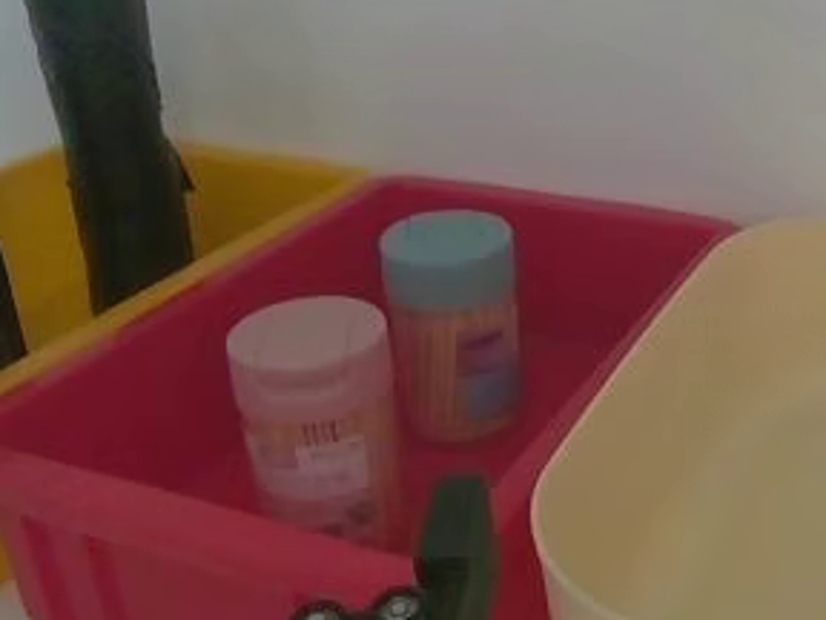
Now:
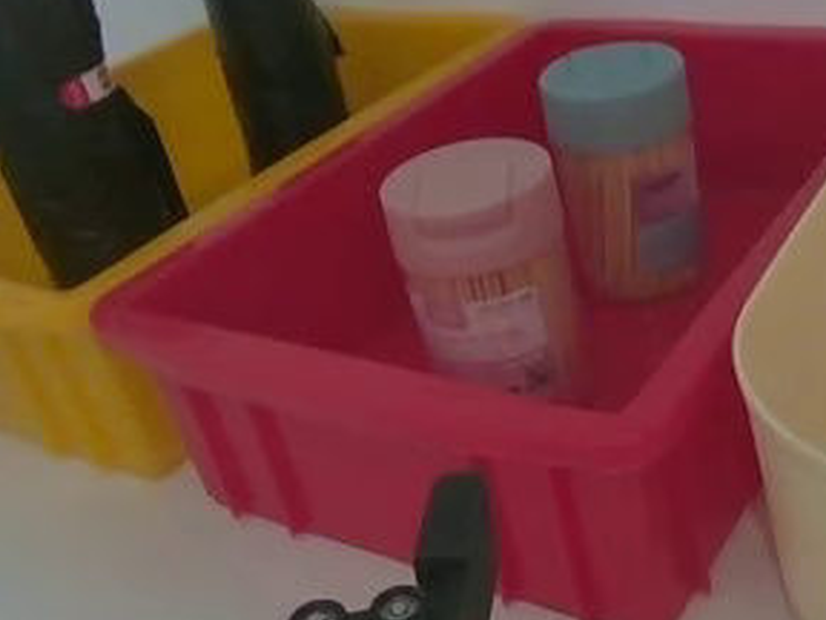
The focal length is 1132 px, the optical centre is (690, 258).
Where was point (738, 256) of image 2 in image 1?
[551, 407]
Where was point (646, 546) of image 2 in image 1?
out of view
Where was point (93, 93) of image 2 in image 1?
out of view
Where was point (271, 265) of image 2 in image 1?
[110, 400]
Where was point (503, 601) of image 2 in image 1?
out of view
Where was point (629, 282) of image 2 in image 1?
[449, 427]
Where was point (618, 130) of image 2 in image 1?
[448, 293]
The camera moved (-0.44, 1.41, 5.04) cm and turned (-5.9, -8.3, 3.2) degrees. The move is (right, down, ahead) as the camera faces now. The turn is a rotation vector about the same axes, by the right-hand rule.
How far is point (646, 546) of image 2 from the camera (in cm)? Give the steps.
Match in image 1: out of view, so can't triangulate
Estimated depth ≈ 24.9 cm
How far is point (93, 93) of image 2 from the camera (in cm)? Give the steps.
Match in image 1: out of view, so can't triangulate
Estimated depth ≈ 38.6 cm
